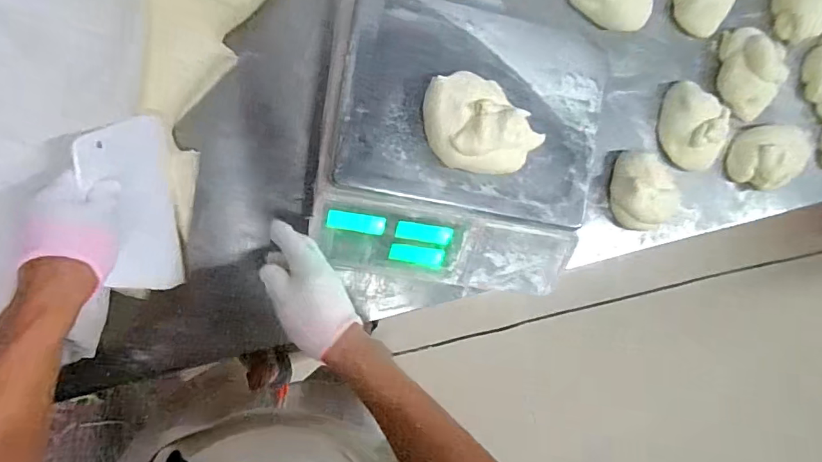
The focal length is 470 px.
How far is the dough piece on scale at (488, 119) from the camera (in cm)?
50.6
